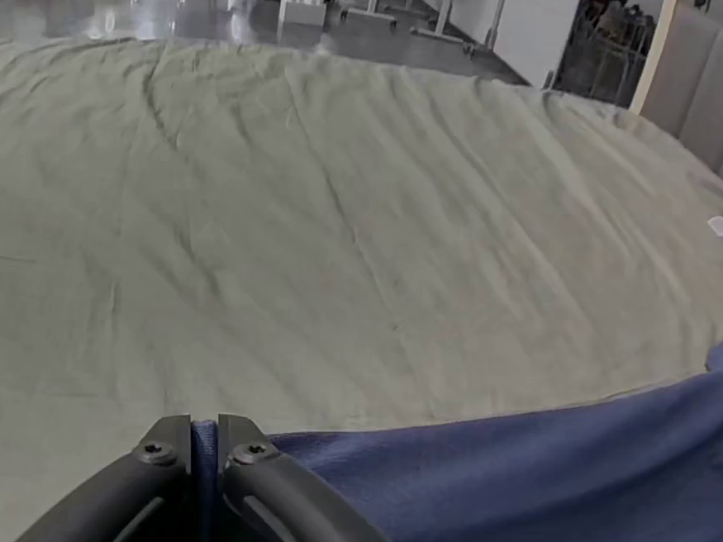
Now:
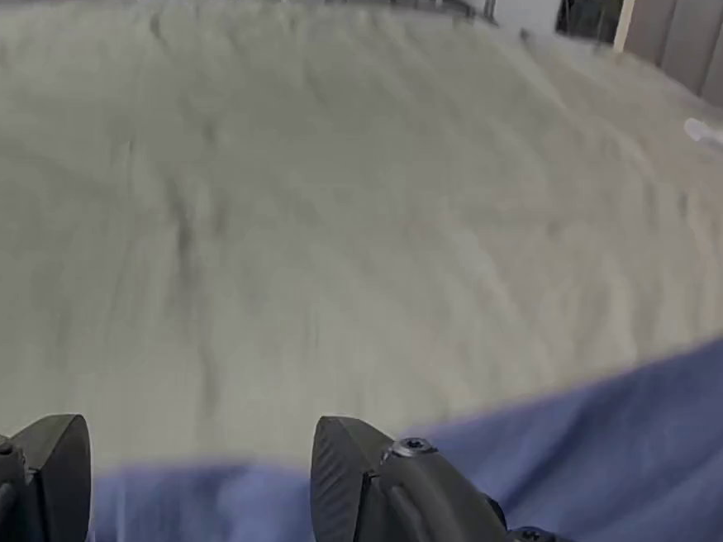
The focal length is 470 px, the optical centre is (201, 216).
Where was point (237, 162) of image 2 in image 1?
[241, 336]
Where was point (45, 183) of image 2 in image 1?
[2, 359]
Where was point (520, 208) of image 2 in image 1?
[559, 389]
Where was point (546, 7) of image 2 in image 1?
[552, 48]
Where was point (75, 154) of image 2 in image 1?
[41, 308]
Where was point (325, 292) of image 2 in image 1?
out of view
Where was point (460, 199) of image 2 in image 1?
[498, 385]
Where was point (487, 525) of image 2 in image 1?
on the gripper
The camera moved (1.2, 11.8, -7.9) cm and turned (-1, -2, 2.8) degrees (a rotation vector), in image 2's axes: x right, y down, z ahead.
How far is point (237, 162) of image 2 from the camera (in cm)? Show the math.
Match in image 1: (241, 336)
Lens distortion: small
Corrected for the turn = (241, 336) rotated by (1, 2, -2.8) degrees = (263, 325)
Disparity in y = 325 - 162 = 163 px
Pixels from centre = 325 - 216 = 109 px
Depth = (focal length * move down - pixels from centre * move ahead) / disparity = (470 * 11.8 - 109 * (-7.9)) / 163 = (5546 - (-861.1)) / 163 = 6407.1 / 163 = 39.3 cm
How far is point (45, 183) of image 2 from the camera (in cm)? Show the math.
Match in image 1: (2, 359)
Lens distortion: too large to triangulate
Estimated depth ≈ 35.9 cm
